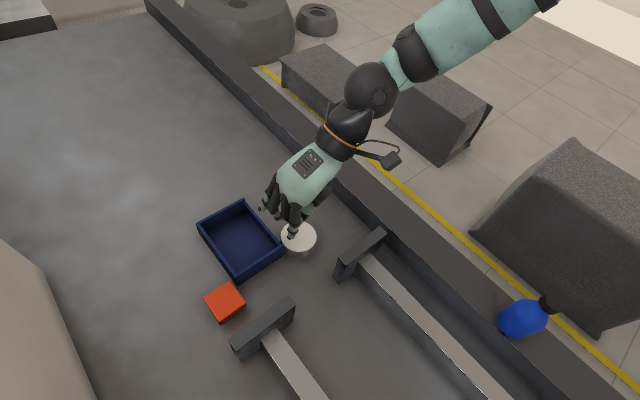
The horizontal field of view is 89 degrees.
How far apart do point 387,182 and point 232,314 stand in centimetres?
143.1

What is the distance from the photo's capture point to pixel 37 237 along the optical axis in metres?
0.569

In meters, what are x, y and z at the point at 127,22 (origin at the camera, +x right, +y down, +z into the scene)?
(-0.591, -0.545, 1.009)

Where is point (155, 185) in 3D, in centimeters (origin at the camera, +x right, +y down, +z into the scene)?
(-33.2, -2.9, 66.3)

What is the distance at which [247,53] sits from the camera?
223.6 cm

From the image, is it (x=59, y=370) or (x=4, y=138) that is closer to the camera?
(x=59, y=370)

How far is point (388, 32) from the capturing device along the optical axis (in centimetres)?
287.9

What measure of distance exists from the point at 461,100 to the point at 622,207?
895mm

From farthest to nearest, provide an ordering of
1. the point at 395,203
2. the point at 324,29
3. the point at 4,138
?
the point at 324,29
the point at 4,138
the point at 395,203

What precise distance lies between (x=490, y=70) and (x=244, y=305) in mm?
2921

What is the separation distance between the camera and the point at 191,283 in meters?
0.553

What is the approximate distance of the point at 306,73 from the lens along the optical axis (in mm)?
2009

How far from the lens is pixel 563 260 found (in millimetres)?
1343

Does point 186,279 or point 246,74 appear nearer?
point 186,279

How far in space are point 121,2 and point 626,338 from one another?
373.9 centimetres

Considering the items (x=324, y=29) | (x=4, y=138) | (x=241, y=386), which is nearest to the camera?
(x=241, y=386)

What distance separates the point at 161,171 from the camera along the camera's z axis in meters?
0.686

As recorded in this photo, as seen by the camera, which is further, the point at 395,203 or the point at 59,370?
the point at 395,203

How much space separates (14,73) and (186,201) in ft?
1.986

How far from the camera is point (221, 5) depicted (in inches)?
89.81

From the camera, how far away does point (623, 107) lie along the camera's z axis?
2.596 metres

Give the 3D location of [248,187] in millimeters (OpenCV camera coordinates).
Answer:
(-150, -26, 688)

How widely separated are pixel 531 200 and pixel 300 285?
3.943 ft
